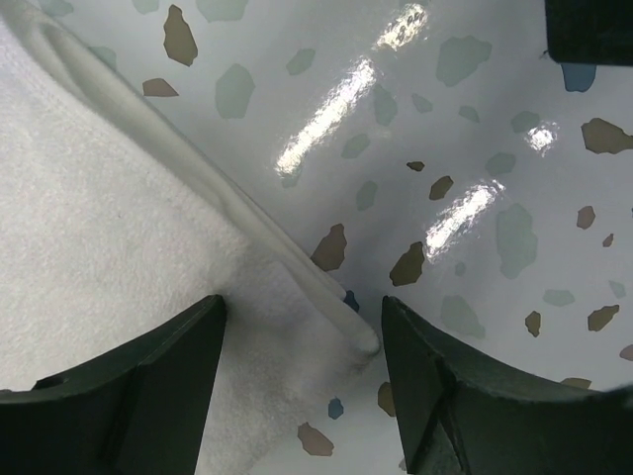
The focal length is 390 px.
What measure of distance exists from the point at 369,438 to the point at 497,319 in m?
0.07

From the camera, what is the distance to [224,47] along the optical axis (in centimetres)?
13.9

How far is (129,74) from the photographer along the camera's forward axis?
144 millimetres

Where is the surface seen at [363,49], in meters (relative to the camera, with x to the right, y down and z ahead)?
(0.014, -0.067, 0.135)

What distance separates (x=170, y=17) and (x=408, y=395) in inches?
5.90

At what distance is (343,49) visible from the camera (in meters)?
0.14

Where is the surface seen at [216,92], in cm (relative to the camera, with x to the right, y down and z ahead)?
(-4.0, -5.5, 14.2)

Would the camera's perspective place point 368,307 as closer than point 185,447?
No

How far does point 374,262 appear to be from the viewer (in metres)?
0.15

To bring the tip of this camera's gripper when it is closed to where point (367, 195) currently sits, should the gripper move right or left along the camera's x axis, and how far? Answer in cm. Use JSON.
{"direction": "right", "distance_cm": 2.5}

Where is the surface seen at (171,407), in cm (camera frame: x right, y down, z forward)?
(-3.8, 4.1, 9.5)

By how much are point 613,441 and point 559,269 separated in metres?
0.12

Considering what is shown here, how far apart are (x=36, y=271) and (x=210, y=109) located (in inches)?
3.54

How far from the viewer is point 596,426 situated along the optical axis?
39mm

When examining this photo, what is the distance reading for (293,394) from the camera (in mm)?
149

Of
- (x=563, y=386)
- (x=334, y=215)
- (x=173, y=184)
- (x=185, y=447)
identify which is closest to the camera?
(x=563, y=386)

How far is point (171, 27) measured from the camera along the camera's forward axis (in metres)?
0.14

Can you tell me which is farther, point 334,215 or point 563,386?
point 334,215

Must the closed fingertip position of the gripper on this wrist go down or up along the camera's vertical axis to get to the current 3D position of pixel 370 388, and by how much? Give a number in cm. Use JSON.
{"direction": "down", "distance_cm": 3.7}

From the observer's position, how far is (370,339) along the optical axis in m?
0.14

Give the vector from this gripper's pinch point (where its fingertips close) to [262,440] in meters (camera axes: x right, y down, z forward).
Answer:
(-0.016, 0.057, 0.007)

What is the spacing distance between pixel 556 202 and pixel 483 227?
27 mm

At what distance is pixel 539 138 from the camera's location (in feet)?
0.45

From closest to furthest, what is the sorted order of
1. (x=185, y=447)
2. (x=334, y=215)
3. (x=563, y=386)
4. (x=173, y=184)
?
(x=563, y=386) → (x=185, y=447) → (x=173, y=184) → (x=334, y=215)

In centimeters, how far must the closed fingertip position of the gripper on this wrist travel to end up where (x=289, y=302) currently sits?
1.7

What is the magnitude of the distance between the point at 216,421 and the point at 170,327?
0.216ft

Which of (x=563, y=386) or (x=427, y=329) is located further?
(x=427, y=329)
